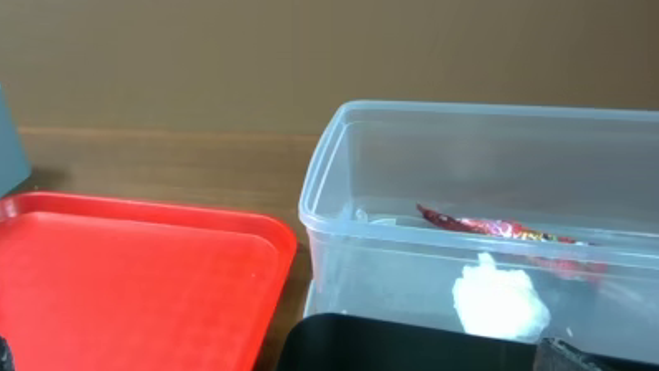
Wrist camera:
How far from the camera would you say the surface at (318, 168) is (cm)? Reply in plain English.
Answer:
Seen from the camera, the surface at (318, 168) lies at a depth of 33.3 centimetres.
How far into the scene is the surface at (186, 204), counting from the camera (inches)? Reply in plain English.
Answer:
In camera coordinates, the surface at (186, 204) has a depth of 19.6 inches.
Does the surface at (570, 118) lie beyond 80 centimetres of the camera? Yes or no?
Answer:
No
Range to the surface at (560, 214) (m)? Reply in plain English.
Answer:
The camera is separated from the surface at (560, 214) by 0.441 metres.
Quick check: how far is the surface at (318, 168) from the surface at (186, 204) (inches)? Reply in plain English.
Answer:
From the surface at (318, 168) to the surface at (186, 204) it is 8.3 inches.
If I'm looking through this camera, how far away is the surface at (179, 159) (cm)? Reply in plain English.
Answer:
The estimated depth of the surface at (179, 159) from the camera is 57.8 centimetres.
